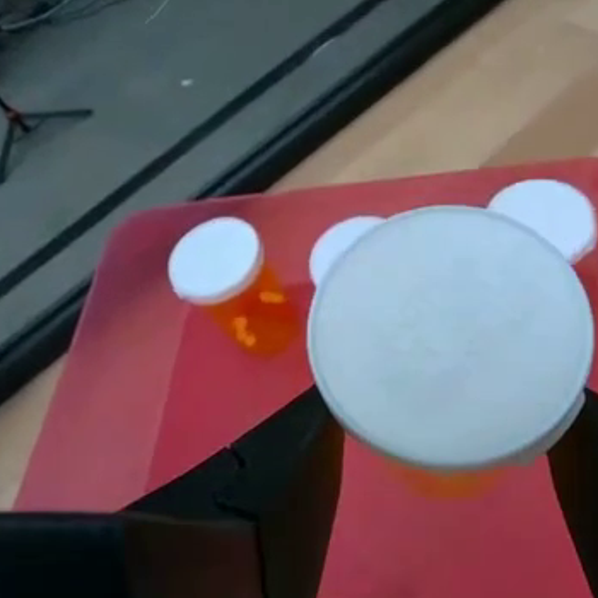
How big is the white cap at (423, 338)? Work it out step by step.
True size ≈ 4.1 cm
Edge pixels: (308, 338), (593, 338)
Size in the image = 593 - 308 = 285 px
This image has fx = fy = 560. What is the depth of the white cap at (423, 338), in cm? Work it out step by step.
Depth = focal length * true size / size in the image = 560 * 4.1 / 285 = 8.1 cm
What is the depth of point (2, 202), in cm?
171.0
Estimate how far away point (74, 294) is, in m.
0.329
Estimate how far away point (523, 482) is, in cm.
24.1
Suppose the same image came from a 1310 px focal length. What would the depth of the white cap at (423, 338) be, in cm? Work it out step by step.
Depth = focal length * true size / size in the image = 1310 * 4.1 / 285 = 18.8 cm
